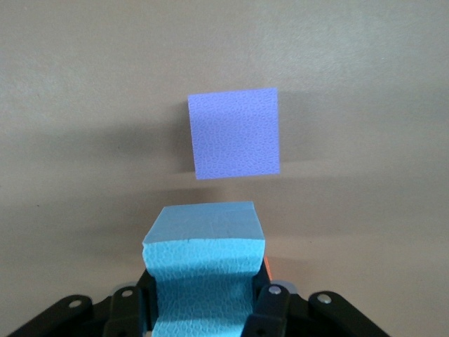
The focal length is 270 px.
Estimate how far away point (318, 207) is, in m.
0.26
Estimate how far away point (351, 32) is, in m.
0.22
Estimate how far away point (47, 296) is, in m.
0.30
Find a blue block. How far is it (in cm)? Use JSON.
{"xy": [203, 254], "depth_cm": 13.8}
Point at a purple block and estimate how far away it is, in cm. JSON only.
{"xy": [234, 126], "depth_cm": 18.1}
